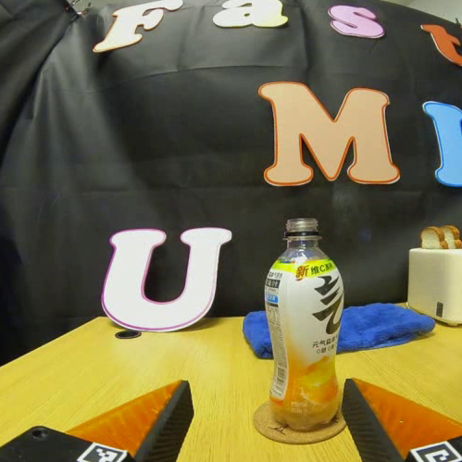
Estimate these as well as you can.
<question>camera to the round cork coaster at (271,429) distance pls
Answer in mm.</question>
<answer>approximately 222mm</answer>
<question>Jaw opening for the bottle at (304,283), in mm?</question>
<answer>approximately 51mm</answer>
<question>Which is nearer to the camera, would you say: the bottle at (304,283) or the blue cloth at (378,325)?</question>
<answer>the bottle</answer>
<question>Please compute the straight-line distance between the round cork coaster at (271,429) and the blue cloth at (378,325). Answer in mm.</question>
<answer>approximately 294mm</answer>
